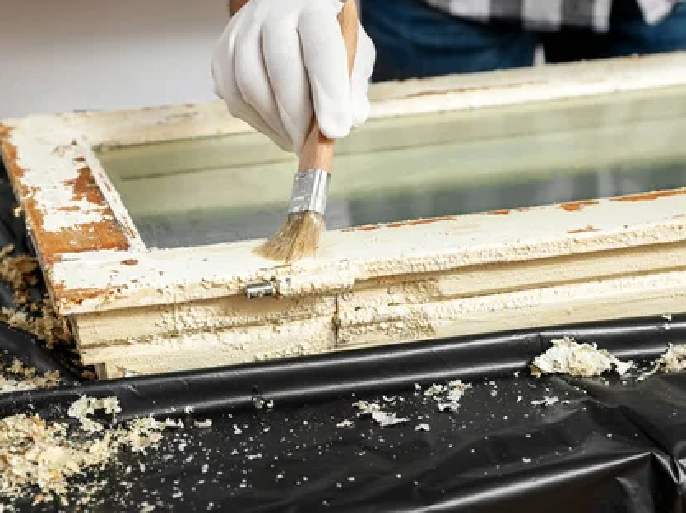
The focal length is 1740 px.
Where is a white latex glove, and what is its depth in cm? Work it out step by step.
Pixel: (292, 66)
Edge pixels: (244, 5), (347, 134)
Size in the image = √((347 − 244)² + (134 − 5)²) = 165 px
True size ≈ 11.9 cm
Distance from the camera = focal length × true size / size in the image = 1740 × 11.9 / 165 = 125.5 cm
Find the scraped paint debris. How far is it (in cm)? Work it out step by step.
Pixel: (578, 360)
Edge pixels: (532, 360), (634, 364)
Size in the image = √((634 − 532)² + (364 − 360)²) = 102 px
True size ≈ 7.0 cm
Distance from the camera = focal length × true size / size in the image = 1740 × 7.0 / 102 = 119.4 cm
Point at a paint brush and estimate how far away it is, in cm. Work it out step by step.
Pixel: (311, 178)
Edge pixels: (288, 260), (354, 4)
Size in the image = √((354 − 288)² + (260 − 4)²) = 264 px
True size ≈ 18.4 cm
Distance from the camera = focal length × true size / size in the image = 1740 × 18.4 / 264 = 121.3 cm
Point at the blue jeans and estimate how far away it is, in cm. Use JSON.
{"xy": [505, 43], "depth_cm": 174.8}
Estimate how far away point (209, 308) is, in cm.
120.0
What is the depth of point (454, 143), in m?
1.479
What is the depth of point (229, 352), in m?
1.218
